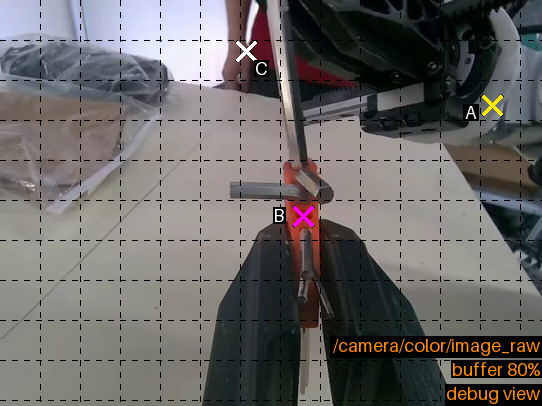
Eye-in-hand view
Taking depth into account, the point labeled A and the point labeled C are 68.2 cm apart.
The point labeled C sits 74.4 cm from the camera.
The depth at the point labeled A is 15.1 cm.
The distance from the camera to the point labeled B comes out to 8.5 cm.
